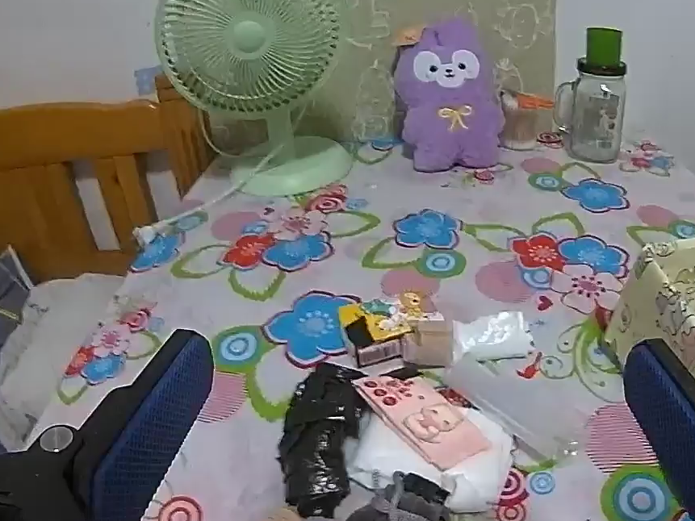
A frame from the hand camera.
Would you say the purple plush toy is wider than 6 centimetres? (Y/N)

Y

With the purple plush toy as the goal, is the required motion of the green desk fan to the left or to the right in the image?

Right

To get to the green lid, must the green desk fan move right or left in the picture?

Right

